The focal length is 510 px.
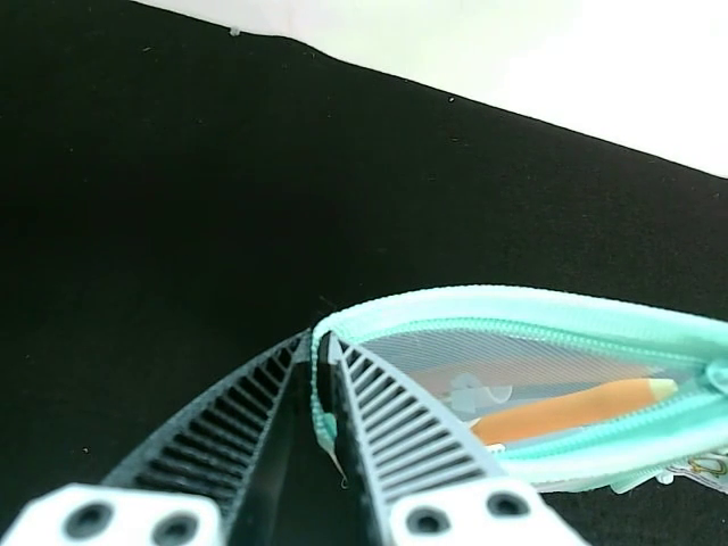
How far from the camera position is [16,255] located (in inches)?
10.21

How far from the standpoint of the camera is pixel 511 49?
29.7 cm

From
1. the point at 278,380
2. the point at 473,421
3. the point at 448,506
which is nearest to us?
the point at 448,506

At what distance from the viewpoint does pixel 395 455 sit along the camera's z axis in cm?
8.9

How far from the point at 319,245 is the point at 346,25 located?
0.129 metres

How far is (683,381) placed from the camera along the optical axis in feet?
0.516

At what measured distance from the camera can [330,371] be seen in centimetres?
12.1

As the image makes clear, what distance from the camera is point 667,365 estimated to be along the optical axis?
157 mm

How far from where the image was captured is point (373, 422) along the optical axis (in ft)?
0.320

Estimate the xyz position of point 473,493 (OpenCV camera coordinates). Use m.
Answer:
(0.016, 0.033, 0.076)

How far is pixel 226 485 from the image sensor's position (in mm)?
84

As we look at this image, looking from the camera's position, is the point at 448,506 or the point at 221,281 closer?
the point at 448,506

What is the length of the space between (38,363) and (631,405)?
260 mm

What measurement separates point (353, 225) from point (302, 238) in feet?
0.092

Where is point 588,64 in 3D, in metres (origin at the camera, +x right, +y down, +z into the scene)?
(0.129, -0.119, 0.297)

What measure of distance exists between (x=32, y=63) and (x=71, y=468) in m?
0.212

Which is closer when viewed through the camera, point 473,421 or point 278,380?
point 278,380

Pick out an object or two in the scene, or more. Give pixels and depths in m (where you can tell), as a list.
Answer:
- pencil [569,406]: 0.167 m
- teal zip band [512,306]
